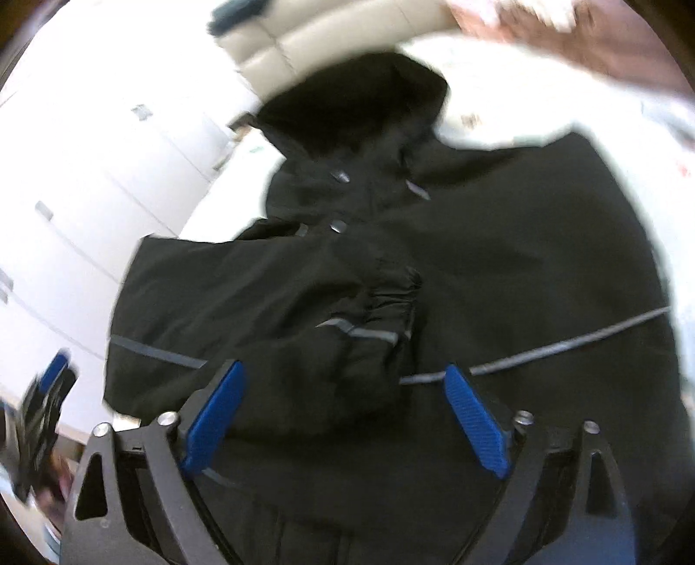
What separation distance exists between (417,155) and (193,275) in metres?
0.233

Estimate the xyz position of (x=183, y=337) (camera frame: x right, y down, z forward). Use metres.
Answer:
(-0.129, 0.038, 0.179)

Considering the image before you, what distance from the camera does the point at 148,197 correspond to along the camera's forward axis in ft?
3.544

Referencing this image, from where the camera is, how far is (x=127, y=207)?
96.2 cm

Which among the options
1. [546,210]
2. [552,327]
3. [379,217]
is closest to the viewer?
[552,327]

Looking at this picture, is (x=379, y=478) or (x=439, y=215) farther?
(x=439, y=215)

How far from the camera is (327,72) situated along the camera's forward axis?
10.45 inches

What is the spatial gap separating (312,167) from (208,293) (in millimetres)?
179

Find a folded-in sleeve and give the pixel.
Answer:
[339,330]

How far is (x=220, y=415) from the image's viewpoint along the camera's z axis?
0.080 m

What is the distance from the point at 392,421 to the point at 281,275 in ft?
0.405

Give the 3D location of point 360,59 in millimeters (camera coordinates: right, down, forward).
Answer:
(17, -296, 249)

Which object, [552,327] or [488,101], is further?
[488,101]

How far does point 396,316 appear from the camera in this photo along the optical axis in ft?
0.471

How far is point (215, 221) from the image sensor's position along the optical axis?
493 mm

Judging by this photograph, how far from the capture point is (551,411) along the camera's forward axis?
0.089 m

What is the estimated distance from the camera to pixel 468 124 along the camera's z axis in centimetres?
27.9
